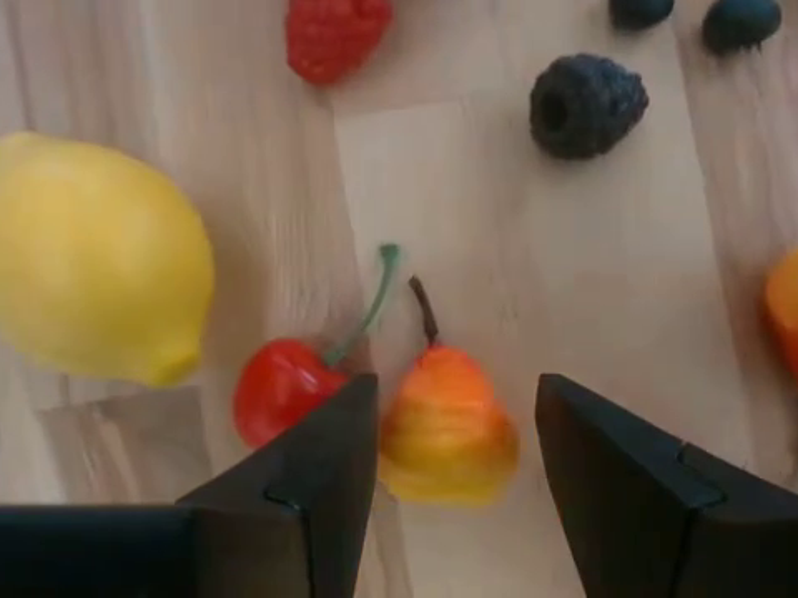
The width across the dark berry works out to 24 mm.
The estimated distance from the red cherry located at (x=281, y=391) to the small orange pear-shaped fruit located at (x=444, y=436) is 35 mm.
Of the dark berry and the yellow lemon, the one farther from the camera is the dark berry.
